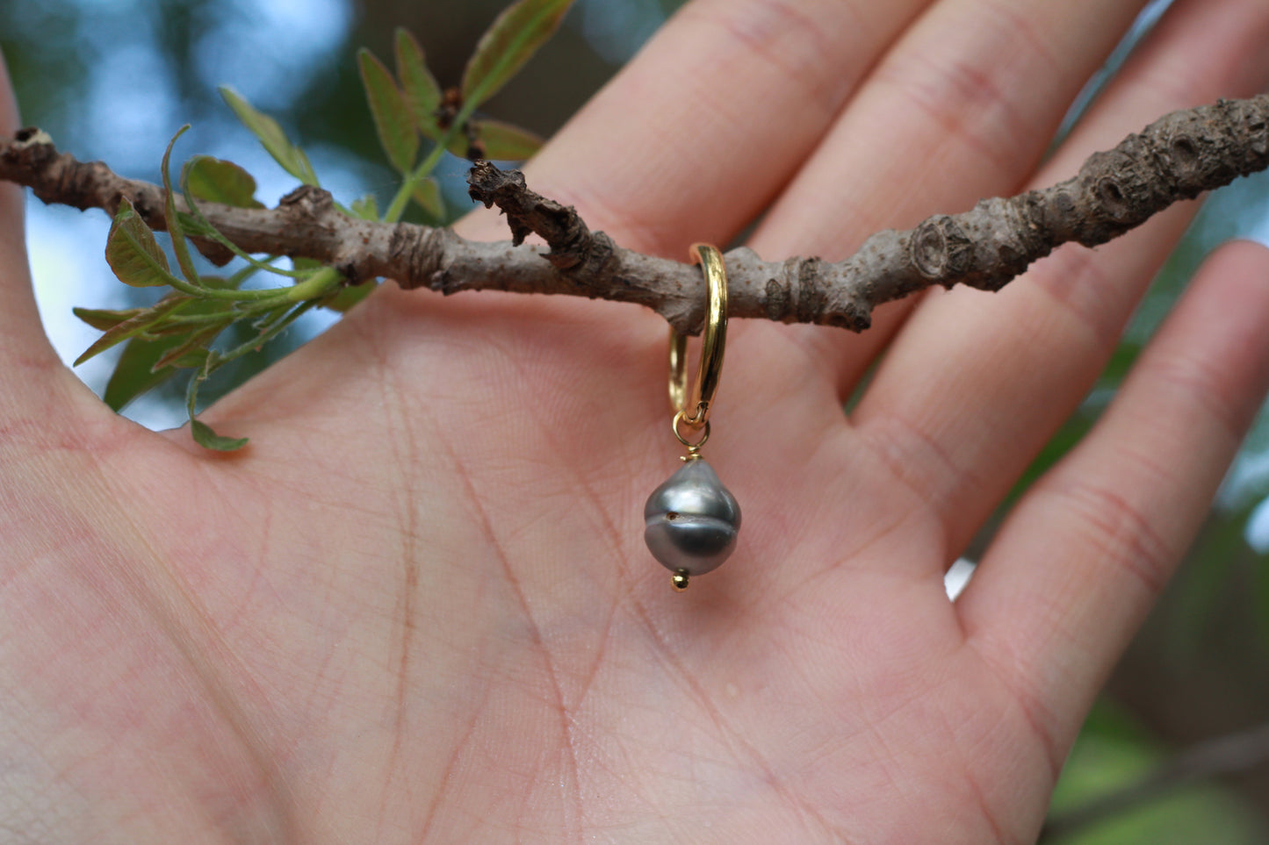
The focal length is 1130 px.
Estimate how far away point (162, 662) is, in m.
0.083
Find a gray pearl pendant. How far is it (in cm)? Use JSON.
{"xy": [690, 522], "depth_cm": 9.3}
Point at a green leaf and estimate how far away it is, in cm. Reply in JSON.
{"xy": [174, 216], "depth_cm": 8.8}
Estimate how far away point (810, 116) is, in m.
0.124
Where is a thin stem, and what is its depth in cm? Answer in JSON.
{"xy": [424, 168], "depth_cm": 10.8}
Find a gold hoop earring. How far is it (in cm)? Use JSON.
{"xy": [695, 487], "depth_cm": 9.6}
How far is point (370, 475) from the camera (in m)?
0.098
